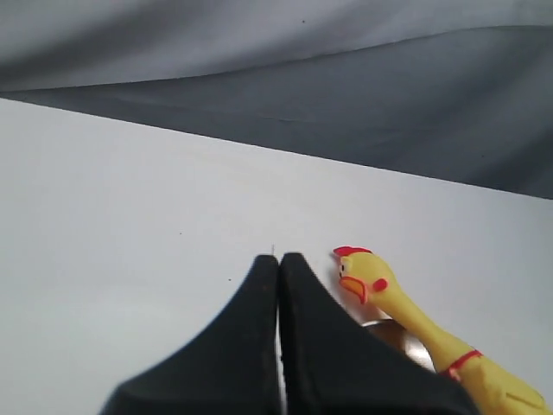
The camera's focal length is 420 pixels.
Checking: how far is the surface at x=497, y=259 from my camera right now (m)?

0.582

Camera-to-surface at x=136, y=147 range (m)?

0.522

does the surface at x=521, y=332 sit further than 0.82 metres away from the lens
True or false?

False.

